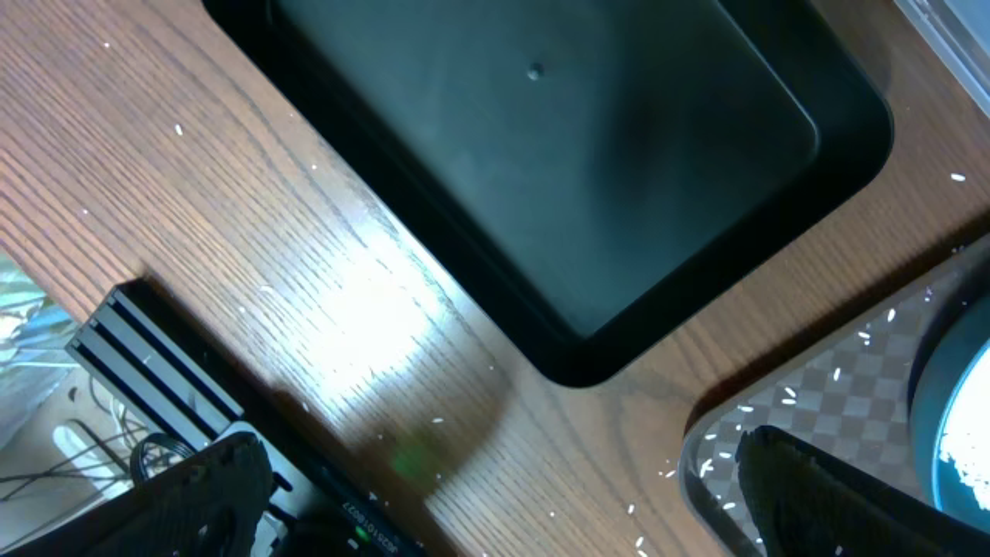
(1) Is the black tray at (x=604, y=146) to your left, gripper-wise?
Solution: no
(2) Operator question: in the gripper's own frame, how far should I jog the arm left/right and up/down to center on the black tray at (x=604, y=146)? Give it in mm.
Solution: 53 mm right; 21 mm up
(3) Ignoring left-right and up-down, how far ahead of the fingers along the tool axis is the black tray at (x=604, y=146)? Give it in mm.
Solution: 187 mm
